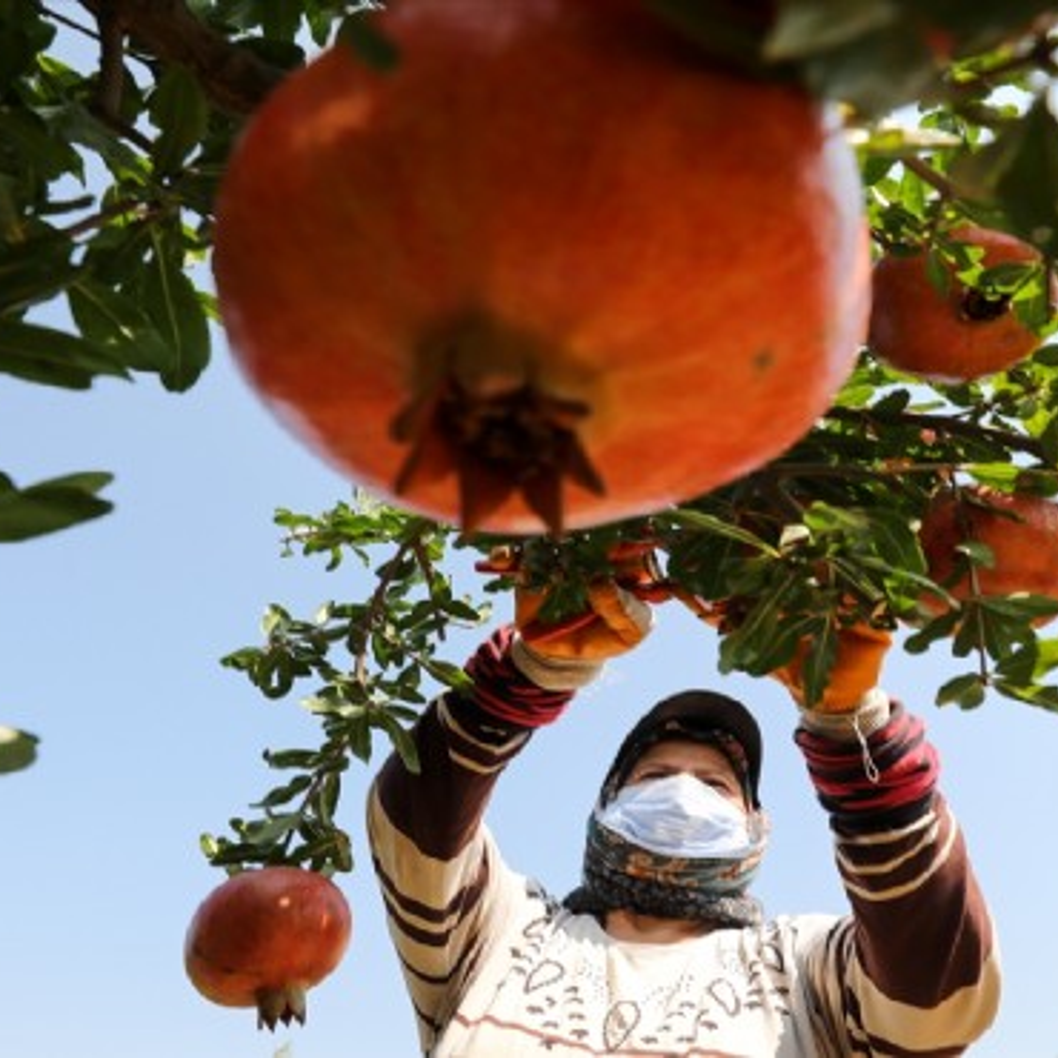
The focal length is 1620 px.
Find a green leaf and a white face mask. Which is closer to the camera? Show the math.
Green leaf: pixel (7, 516), depth ≈ 41.2 cm
White face mask: pixel (681, 819), depth ≈ 121.8 cm
Comparison: 41.2 < 121.8
Answer: green leaf
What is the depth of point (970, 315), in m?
0.663
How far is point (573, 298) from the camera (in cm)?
33.9
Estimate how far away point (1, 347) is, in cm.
45.1
